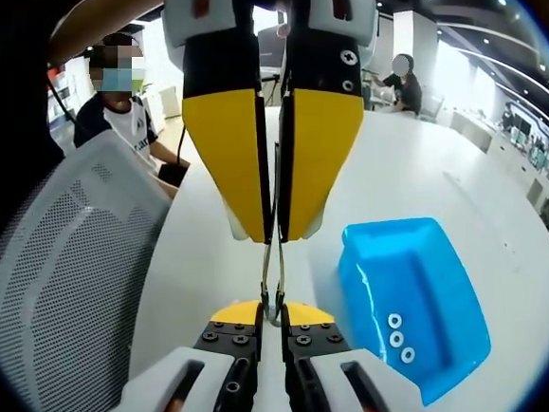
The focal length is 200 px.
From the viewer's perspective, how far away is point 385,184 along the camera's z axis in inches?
12.01

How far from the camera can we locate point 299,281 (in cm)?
18.7

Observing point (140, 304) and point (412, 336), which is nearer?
point (412, 336)

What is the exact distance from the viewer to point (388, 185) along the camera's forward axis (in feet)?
0.994

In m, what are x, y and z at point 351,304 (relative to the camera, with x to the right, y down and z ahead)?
(0.068, 0.087, 0.154)

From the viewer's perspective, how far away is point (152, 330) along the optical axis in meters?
0.140

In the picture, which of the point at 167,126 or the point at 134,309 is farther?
the point at 167,126

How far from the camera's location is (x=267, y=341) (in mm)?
143

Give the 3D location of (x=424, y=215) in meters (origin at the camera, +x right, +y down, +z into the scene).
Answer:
(0.231, 0.012, 0.247)

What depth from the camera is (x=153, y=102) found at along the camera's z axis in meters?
2.411

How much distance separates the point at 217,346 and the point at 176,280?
5.97 inches

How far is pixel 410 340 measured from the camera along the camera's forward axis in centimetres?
12.3

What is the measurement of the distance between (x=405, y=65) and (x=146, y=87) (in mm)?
4054

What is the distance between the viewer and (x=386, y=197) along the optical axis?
0.913ft

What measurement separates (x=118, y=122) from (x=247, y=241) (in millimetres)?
658

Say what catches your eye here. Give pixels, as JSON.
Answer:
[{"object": "tweezers", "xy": [273, 265]}]

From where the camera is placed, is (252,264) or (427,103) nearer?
(252,264)
